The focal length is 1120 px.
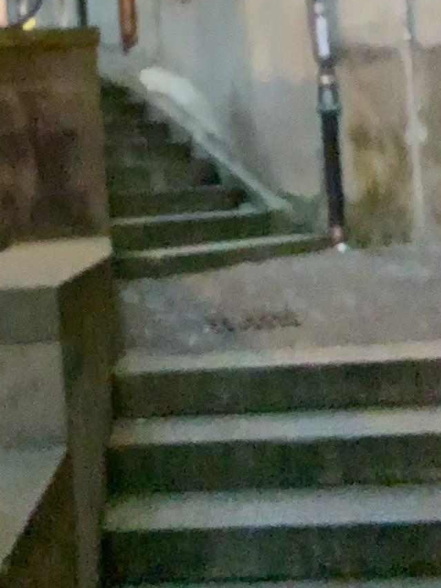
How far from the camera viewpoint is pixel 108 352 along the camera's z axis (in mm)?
3517

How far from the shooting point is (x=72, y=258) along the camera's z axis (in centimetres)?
330

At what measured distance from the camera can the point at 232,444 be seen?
11.0ft

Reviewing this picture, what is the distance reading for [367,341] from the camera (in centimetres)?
389

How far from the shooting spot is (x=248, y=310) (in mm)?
4710

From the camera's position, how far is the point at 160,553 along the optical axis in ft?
9.96

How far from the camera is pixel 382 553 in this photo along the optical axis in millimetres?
3008

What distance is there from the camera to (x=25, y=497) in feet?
6.54

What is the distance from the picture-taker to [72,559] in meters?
2.68
